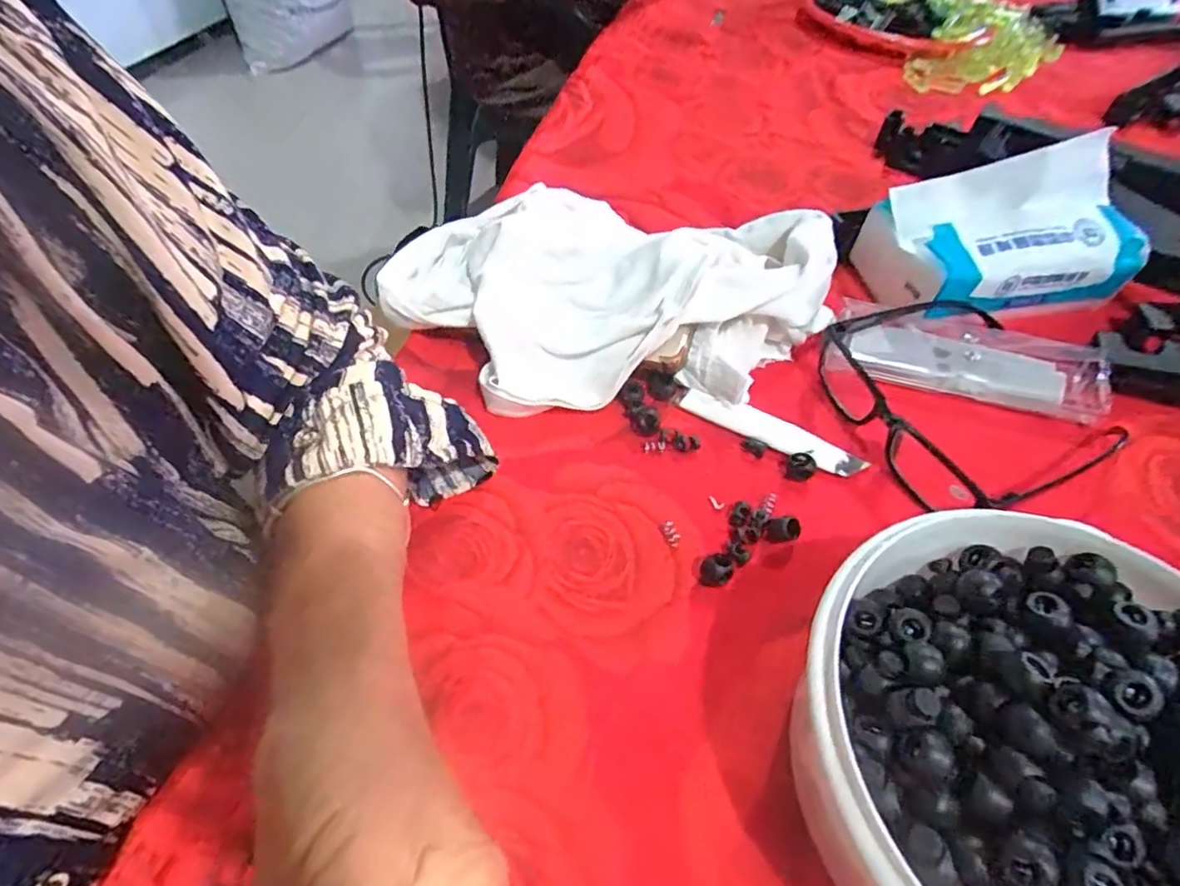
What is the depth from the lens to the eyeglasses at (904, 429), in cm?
36.3
